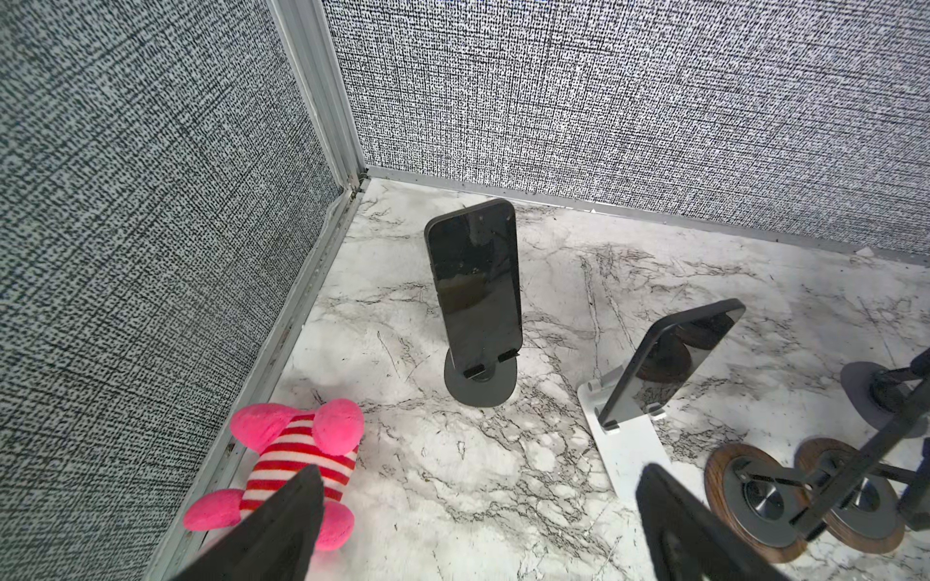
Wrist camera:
**What vertical direction in the picture is the phone at (472, 235) from the pink striped plush toy at (295, 438), up or down?
A: down
B: up**
B

**If the black round stand at (488, 388) were pushed to the phone at (472, 235), would it move closer to the viewer or farther from the viewer?
A: closer
B: farther**
A

**To bring the phone at (472, 235) to the white stand at (631, 449), should the robot move it toward the left or the right side of the image?
A: right
B: left**
A

**Which side is the white stand at (631, 449) on compared to the black round stand at (488, 388) in the image, right or left?
A: right
B: left**
A

